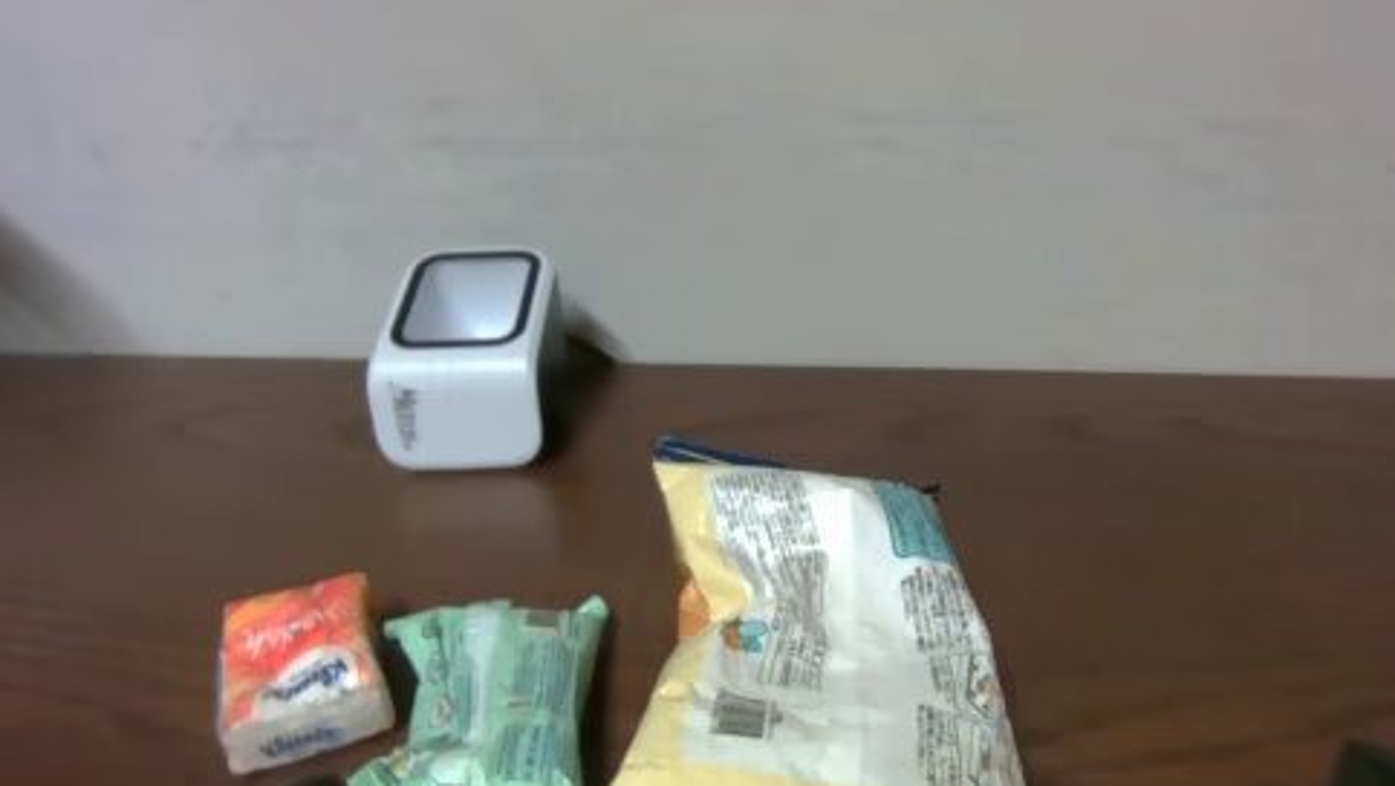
Which way should I slide the crop box to centre the orange tissue pack, left or right?
Answer: left
For the shortest reach from an image edge to the orange tissue pack, should the arm enter from the right or left edge?
Answer: left
